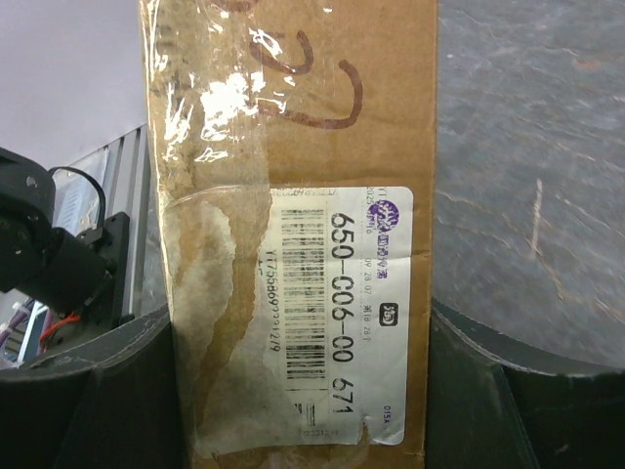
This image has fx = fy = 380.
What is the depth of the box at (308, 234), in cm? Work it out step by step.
Actual size ≈ 6.7 cm
Endpoints: (162, 234), (431, 234)
Apparent size = 431 − 162 = 269 px
Depth = focal length × actual size / apparent size = 380 × 6.7 / 269 = 9.5 cm
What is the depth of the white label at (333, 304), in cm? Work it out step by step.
Actual size ≈ 6.8 cm
Endpoints: (329, 442), (337, 188)
Apparent size = √((337 − 329)² + (442 − 188)²) = 254 px
Depth = focal length × actual size / apparent size = 380 × 6.8 / 254 = 10.2 cm
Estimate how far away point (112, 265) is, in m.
0.371
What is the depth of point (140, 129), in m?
0.593
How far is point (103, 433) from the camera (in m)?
0.063
